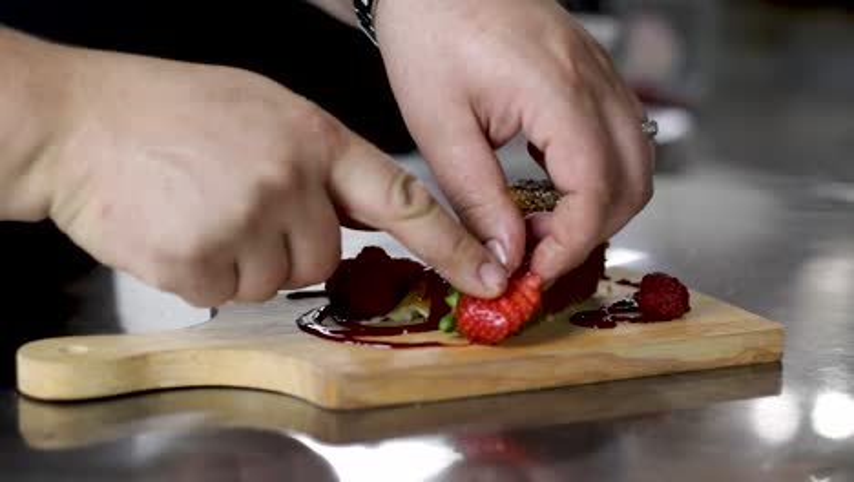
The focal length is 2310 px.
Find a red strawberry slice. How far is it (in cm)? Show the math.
Position in the image: (499, 311)
Edges: (460, 331), (541, 287)
Apparent span = √((541 - 460)² + (331 - 287)²) = 92 px
Physical span ≈ 3.8 cm
Distance from the camera = focal length × physical span / apparent span = 2310 × 3.8 / 92 = 95.4 cm
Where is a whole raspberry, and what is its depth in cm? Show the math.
Position in the image: (663, 296)
Edges: (639, 289), (690, 307)
Apparent span = √((690 - 639)² + (307 - 289)²) = 54 px
Physical span ≈ 2.4 cm
Distance from the camera = focal length × physical span / apparent span = 2310 × 2.4 / 54 = 102.7 cm
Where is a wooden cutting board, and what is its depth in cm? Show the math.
Position in the image: (396, 369)
Edges: (19, 369), (780, 342)
Apparent span = √((780 - 19)² + (369 - 342)²) = 761 px
Physical span ≈ 31.1 cm
Distance from the camera = focal length × physical span / apparent span = 2310 × 31.1 / 761 = 94.4 cm
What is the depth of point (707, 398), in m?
0.931
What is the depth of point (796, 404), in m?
0.921
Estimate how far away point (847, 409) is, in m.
0.915
